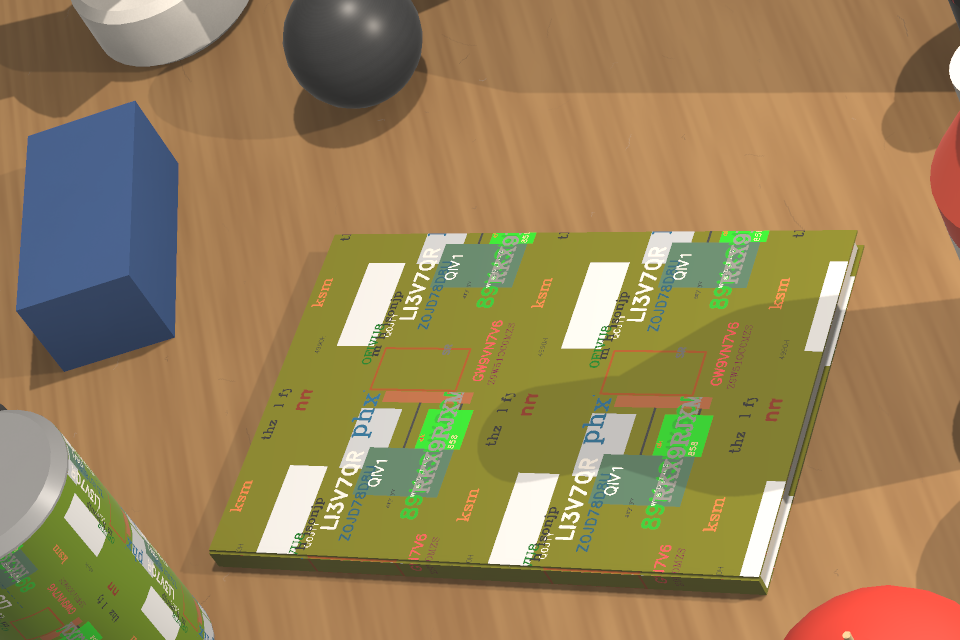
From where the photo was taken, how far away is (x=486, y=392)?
43.57 inches

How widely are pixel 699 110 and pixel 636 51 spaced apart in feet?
0.16

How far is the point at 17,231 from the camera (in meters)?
1.28

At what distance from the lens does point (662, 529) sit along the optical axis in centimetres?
103.7

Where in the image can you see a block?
[99,237]

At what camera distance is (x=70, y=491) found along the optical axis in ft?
3.30

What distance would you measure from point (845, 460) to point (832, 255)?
85mm

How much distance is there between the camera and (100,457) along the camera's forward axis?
1.18m

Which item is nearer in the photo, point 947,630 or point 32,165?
point 947,630

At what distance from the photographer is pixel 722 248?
1.11 m

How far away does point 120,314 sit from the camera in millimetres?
1190

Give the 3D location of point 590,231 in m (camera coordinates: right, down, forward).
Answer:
(0.042, -0.034, 1.151)

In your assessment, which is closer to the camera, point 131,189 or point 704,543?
point 704,543

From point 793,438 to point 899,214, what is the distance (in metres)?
0.11

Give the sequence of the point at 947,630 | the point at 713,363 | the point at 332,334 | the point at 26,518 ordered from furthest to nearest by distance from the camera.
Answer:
the point at 332,334
the point at 713,363
the point at 26,518
the point at 947,630

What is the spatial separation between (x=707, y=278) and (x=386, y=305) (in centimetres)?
13.0

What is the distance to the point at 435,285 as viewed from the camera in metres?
1.15

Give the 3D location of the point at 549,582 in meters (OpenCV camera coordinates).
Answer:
(0.024, 0.091, 1.052)
